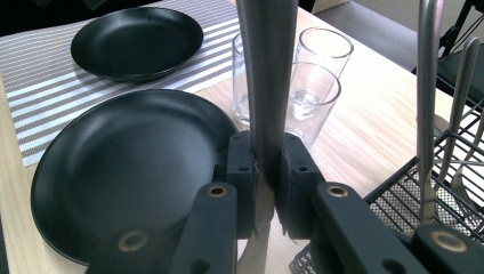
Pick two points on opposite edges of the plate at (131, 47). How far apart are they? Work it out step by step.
Actual size ≈ 20.8 cm
Edge pixels: (70, 49), (202, 38)
Size in the image = sqrt((202 - 70)^2 + (49 - 38)^2) = 132 px
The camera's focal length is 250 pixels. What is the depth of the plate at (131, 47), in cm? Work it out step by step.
Distance = focal length * actual size / size in the image = 250 * 20.8 / 132 = 39.4 cm
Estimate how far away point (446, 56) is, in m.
0.898
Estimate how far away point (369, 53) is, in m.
0.464
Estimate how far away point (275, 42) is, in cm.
6.3
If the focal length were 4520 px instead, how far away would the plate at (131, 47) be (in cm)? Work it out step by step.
Distance = focal length * actual size / size in the image = 4520 * 20.8 / 132 = 712.2 cm
